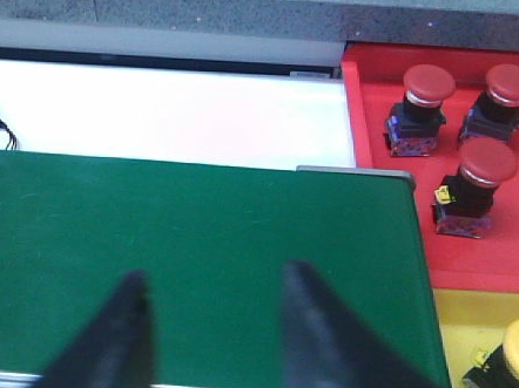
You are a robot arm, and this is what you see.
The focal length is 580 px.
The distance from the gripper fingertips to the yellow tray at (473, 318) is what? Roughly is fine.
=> Approximately 0.33 metres
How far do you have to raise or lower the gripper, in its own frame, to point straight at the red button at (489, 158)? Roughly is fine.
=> Down 0.07 metres
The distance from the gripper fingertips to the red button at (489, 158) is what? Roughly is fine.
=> Approximately 0.33 metres
